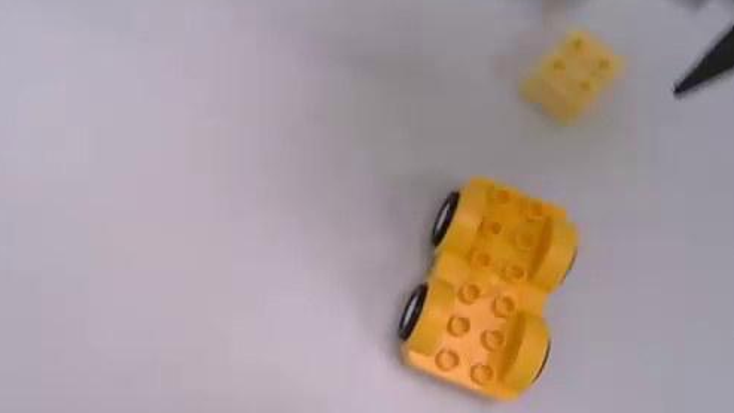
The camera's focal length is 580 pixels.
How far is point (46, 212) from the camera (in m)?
0.283
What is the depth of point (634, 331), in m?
0.278
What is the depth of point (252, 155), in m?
0.293
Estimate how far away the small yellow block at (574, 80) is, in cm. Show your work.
Actual size ≈ 3.3 cm
Edge pixels: (545, 54), (595, 99)
Size in pixels = √((595 - 545)² + (99 - 54)²) = 67 px
Depth = focal length · actual size / size in pixels = 580 · 3.3 / 67 = 28.6 cm
